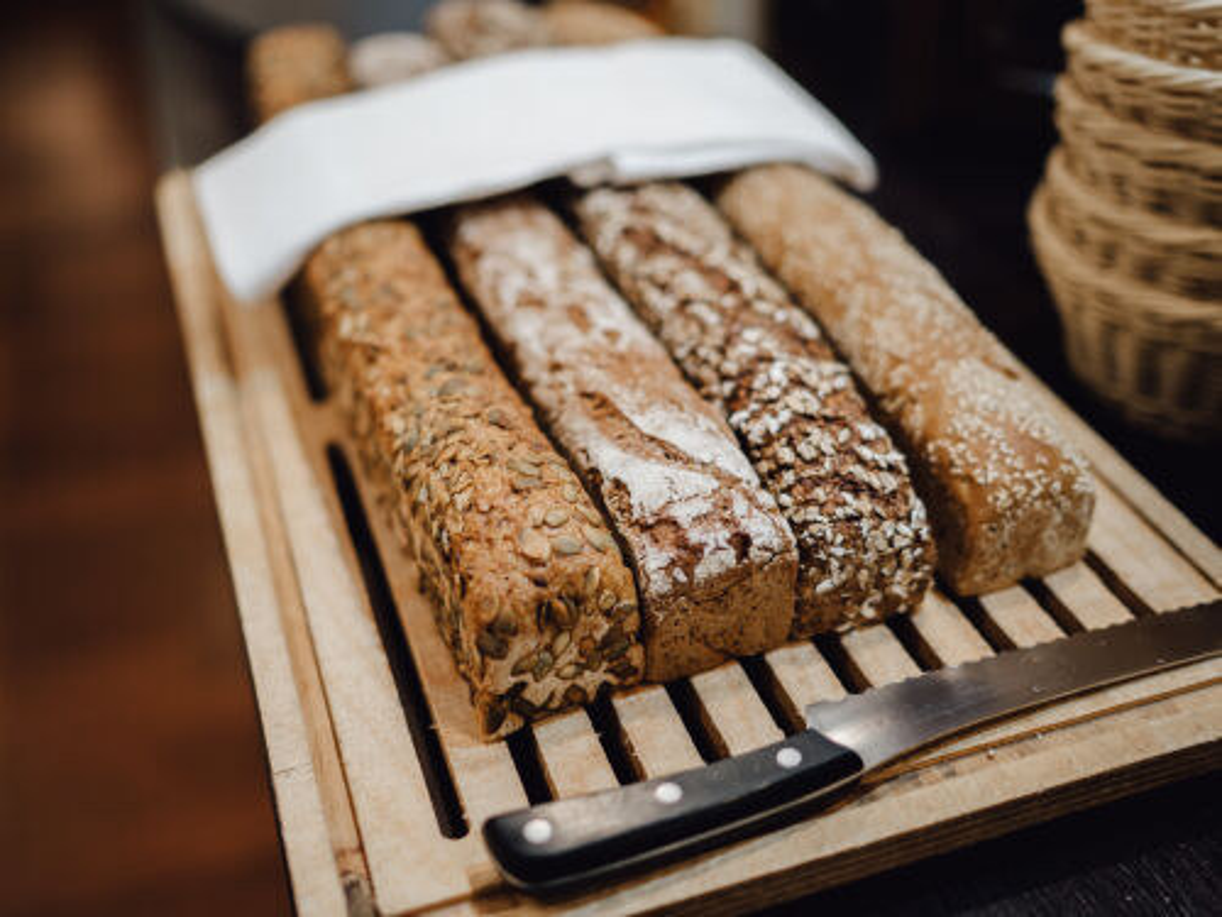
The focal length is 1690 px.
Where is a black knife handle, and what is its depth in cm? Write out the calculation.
Location: (661, 815)
Opposite edges: (499, 864), (856, 756)
Size in the image = √((856 − 499)² + (864 − 756)²) = 373 px
True size ≈ 13.3 cm
Distance from the camera = focal length × true size ÷ size in the image = 1690 × 13.3 ÷ 373 = 60.3 cm
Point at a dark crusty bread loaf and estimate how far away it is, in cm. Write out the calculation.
Location: (465, 470)
Opposite edges: (260, 45), (578, 700)
Size in the image = √((578 − 260)² + (700 − 45)²) = 728 px
True size ≈ 29.2 cm
Distance from the camera = focal length × true size ÷ size in the image = 1690 × 29.2 ÷ 728 = 67.8 cm
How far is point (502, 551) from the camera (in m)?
0.646
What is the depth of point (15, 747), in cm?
113.6
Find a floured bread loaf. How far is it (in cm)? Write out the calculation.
Location: (636, 441)
Opposite edges: (490, 206), (758, 651)
Size in the image = √((758 − 490)² + (651 − 206)²) = 519 px
True size ≈ 21.2 cm
Distance from the camera = focal length × true size ÷ size in the image = 1690 × 21.2 ÷ 519 = 69.0 cm
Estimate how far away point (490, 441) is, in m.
0.688
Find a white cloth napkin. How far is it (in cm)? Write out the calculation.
Location: (504, 143)
Opposite edges: (196, 191), (812, 99)
Size in the image = √((812 − 196)² + (191 − 99)²) = 623 px
True size ≈ 32.1 cm
Distance from the camera = focal length × true size ÷ size in the image = 1690 × 32.1 ÷ 623 = 87.1 cm
